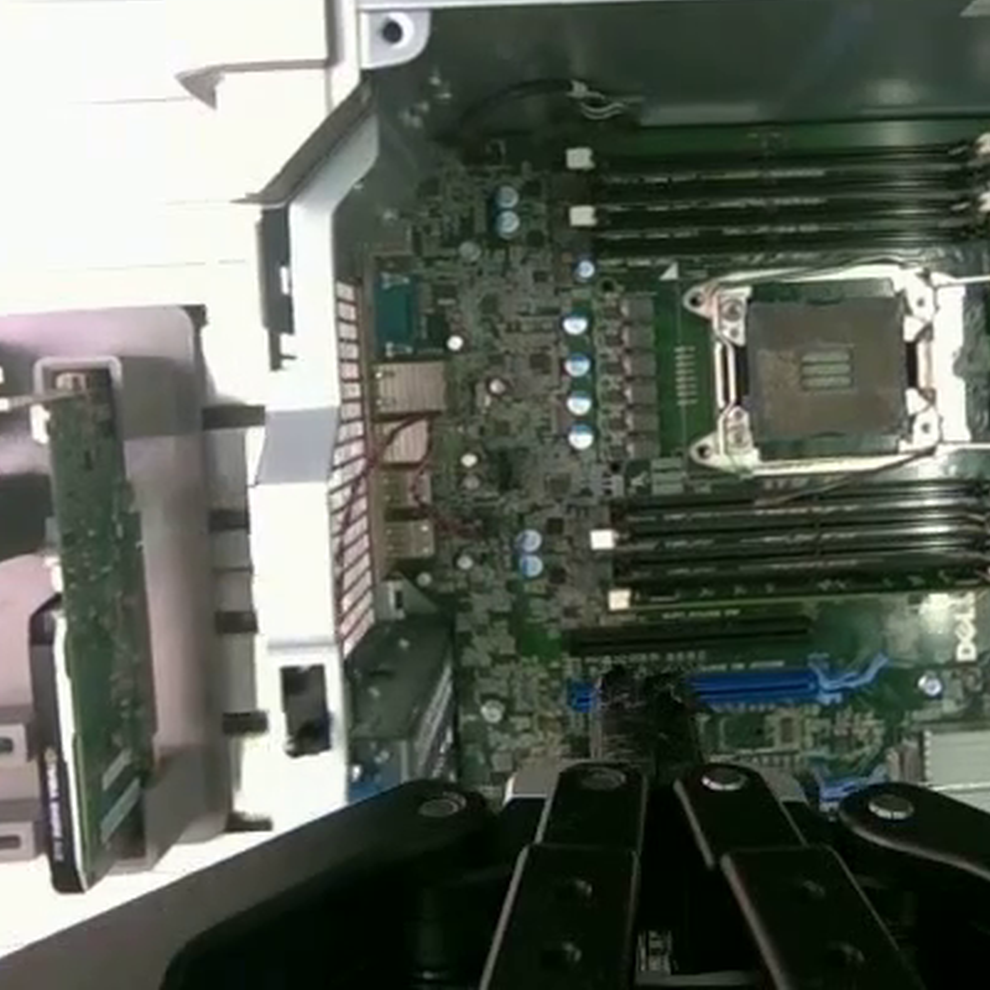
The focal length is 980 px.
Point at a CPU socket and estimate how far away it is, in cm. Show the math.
Pixel: (835, 360)
Endpoints: (907, 267), (921, 457)
Size in pixels = √((921 − 907)² + (457 − 267)²) = 191 px
Real size ≈ 7.0 cm
Depth = focal length × real size / size in pixels = 980 × 7.0 / 191 = 35.9 cm
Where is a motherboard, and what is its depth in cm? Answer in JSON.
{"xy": [803, 419], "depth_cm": 35.9}
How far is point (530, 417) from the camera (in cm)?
35.8
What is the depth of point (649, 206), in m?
0.354
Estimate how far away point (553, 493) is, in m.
0.360
